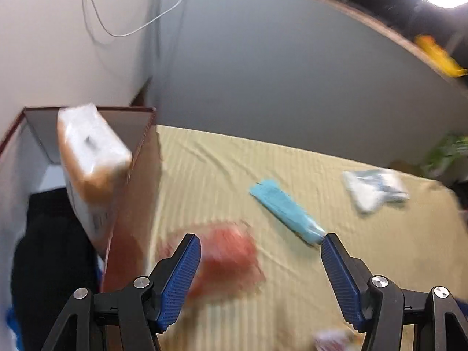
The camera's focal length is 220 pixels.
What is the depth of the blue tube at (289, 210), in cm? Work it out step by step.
Real size: about 3.0 cm
Edge pixels: (280, 221), (297, 203)
Apparent size = sqrt((297 - 280)^2 + (221 - 203)^2) = 25 px
Depth = focal length * real size / apparent size = 220 * 3.0 / 25 = 26.4 cm
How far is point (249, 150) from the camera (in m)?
0.314
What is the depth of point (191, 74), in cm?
55.9
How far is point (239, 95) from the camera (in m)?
0.621
